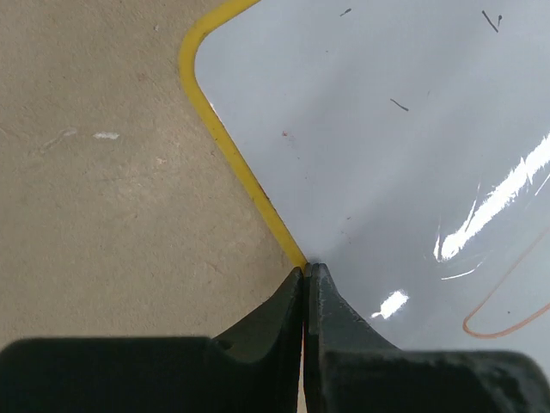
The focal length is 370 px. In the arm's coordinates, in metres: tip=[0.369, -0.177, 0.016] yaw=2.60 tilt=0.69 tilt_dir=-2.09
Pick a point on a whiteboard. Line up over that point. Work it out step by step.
Whiteboard: pixel (462, 146)
Where the gripper would land: (311, 265)
Gap right in the picture ≈ 0.060 m
Gap up in the picture ≈ 0.050 m
Picture right, in the arm's axes = (cos(yaw), sin(yaw)) = (cos(2.60), sin(2.60)) = (-0.857, 0.516)
Picture up, in the arm's axes = (-sin(yaw), cos(yaw)) = (-0.516, -0.857)
Move = gap right × picture right + gap up × picture up = 0.060 × (-0.857, 0.516) + 0.050 × (-0.516, -0.857) = (-0.077, -0.012) m
Target = tip + move = (0.369, -0.177) + (-0.077, -0.012) = (0.292, -0.189) m
Length of the move = √((-0.077)² + (-0.012)²) = 0.078 m
Lined up already (within 0.02 m)? 0.078 ≥ 0.02, so no
